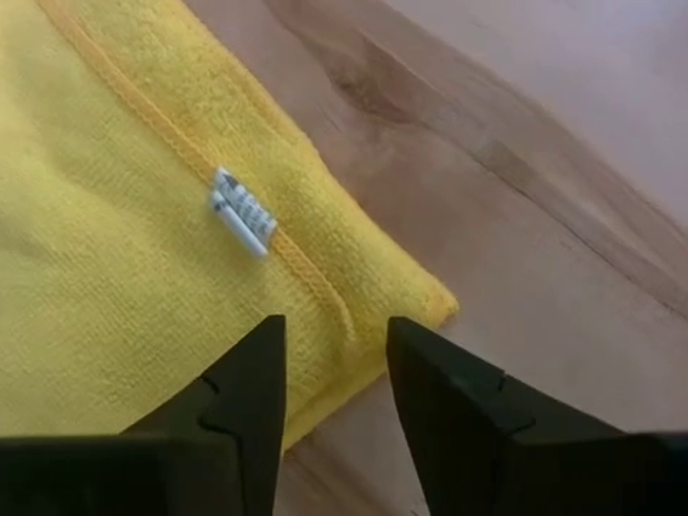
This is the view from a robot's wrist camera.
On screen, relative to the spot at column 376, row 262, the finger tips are lower.
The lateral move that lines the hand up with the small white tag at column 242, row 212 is 26 mm to the left.
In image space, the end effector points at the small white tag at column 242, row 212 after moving up.
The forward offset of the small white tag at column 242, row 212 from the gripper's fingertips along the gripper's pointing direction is 17 mm.
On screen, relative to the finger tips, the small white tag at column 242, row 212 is higher.
